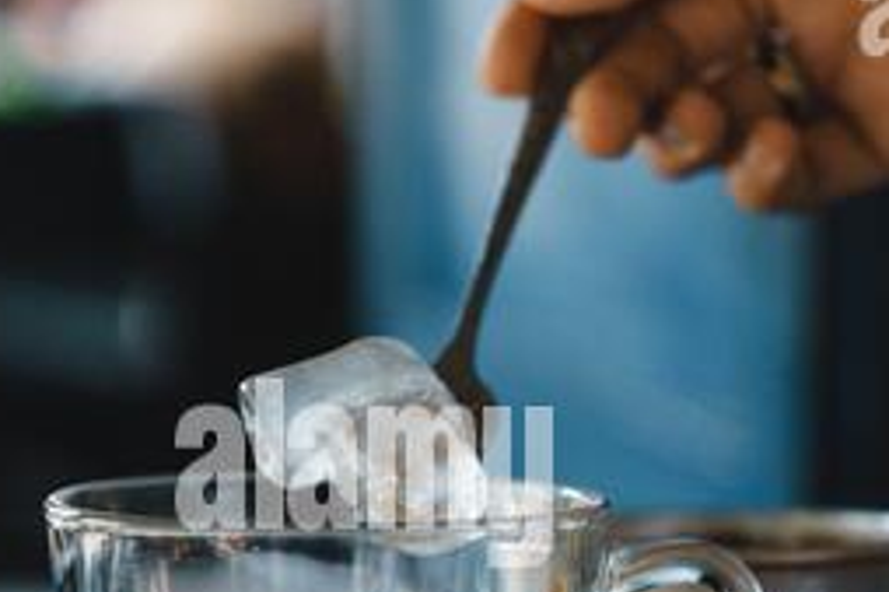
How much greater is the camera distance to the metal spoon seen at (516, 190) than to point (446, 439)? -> 5.6 inches, approximately.
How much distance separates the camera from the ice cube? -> Estimated at 24.0 inches.
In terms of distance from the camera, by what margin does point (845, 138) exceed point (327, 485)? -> Point (845, 138) sits 11.7 inches further back.
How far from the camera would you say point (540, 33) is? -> Roughly 32.5 inches from the viewpoint.
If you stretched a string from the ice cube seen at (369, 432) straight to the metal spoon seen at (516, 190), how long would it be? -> Estimated: 6.0 inches.
